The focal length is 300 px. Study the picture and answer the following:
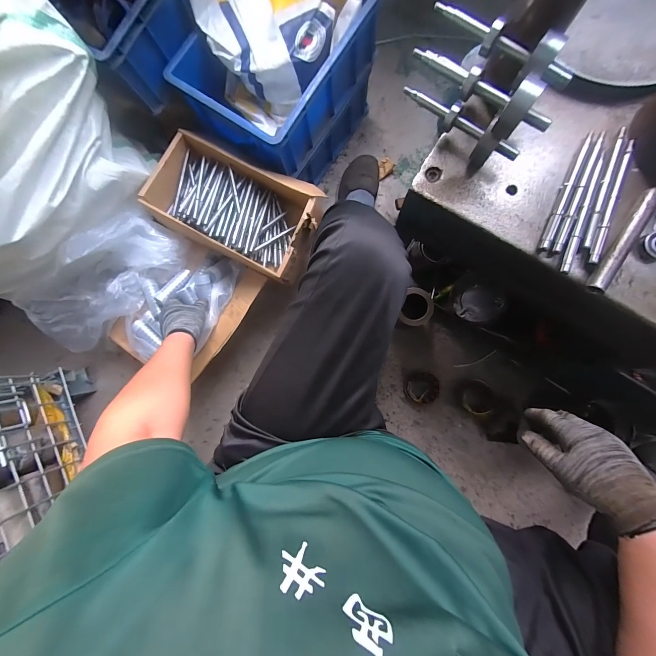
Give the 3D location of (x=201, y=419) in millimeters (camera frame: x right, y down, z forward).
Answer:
(-353, 256, 838)

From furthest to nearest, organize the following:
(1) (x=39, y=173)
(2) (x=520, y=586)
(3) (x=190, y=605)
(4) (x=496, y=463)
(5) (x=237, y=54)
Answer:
1. (4) (x=496, y=463)
2. (5) (x=237, y=54)
3. (1) (x=39, y=173)
4. (2) (x=520, y=586)
5. (3) (x=190, y=605)

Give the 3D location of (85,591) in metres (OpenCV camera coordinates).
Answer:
(-0.120, 0.131, 0.149)

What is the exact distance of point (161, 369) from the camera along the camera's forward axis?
1.510ft

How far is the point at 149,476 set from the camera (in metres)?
0.249

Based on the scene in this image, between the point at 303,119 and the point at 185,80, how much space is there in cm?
26.8

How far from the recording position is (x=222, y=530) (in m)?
0.189

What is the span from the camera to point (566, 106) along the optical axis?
1.291ft

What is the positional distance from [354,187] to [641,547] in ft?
2.664

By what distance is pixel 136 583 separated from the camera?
0.156 metres

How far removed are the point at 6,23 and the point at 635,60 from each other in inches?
33.04

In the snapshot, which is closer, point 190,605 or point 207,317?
point 190,605

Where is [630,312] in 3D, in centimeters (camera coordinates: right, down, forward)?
(37.1, -1.9, 36.9)

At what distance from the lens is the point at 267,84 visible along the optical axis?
0.651 meters

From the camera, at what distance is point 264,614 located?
15.4 cm

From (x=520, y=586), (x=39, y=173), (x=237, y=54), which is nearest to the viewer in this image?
(x=520, y=586)

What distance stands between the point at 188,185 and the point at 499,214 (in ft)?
2.241

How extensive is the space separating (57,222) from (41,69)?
233mm

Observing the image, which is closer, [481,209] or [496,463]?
[481,209]

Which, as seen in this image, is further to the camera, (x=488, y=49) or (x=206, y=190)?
(x=206, y=190)

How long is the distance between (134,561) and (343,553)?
0.130 m

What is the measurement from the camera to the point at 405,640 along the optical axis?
0.179m

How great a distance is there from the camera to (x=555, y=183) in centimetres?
38.7
